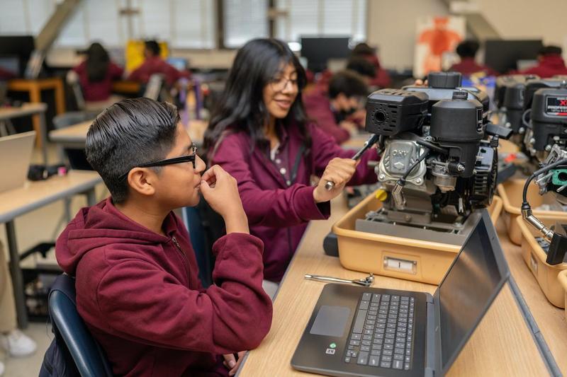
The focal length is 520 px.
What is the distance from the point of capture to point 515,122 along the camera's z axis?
1.68 m

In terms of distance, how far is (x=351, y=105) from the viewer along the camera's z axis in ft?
11.6

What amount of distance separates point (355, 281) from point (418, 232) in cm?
20

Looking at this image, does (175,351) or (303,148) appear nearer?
(175,351)

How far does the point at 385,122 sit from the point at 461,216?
0.38 meters

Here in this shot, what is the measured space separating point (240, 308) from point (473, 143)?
2.07ft

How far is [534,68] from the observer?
398 centimetres

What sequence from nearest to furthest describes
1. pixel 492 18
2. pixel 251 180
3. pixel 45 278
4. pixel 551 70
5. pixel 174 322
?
pixel 174 322
pixel 251 180
pixel 45 278
pixel 551 70
pixel 492 18

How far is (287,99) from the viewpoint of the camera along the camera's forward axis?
70.5 inches

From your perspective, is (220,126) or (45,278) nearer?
(220,126)

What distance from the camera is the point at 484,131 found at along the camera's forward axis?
1.31 metres

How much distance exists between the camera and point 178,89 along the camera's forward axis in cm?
405

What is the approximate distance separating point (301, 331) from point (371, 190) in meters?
0.90

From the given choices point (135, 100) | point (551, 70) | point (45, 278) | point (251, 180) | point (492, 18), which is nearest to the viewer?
point (135, 100)

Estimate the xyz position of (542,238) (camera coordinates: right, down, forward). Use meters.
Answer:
(0.63, 0.12, 1.28)

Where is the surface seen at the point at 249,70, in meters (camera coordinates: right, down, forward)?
(-0.12, -0.40, 1.77)

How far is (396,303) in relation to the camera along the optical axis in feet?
3.79

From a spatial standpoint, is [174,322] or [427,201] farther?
[427,201]

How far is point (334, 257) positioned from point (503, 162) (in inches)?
28.9

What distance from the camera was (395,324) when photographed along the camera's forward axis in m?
1.07

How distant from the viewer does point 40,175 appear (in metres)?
2.45

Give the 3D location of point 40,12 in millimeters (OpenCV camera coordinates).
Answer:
(-3581, -2604, 7738)

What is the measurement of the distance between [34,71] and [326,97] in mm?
5012
